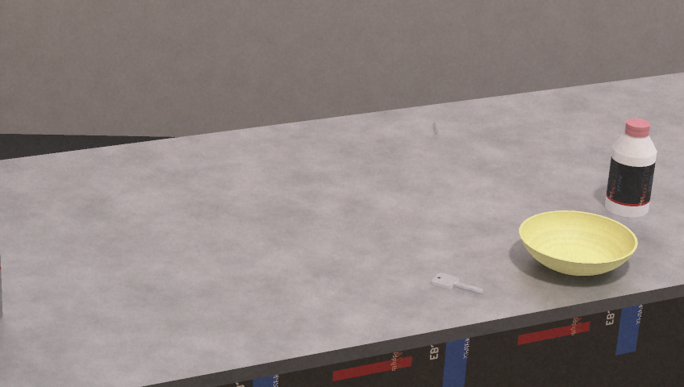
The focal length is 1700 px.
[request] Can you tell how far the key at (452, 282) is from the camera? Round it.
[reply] around 1.9 metres
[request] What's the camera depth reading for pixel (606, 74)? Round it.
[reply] around 4.5 metres
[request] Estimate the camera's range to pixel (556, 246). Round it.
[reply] around 2.0 metres
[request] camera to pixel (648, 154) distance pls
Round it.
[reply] around 2.1 metres
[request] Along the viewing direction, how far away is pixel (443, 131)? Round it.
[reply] around 2.3 metres
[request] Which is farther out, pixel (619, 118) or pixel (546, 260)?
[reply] pixel (619, 118)
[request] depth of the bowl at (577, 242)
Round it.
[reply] around 2.0 metres
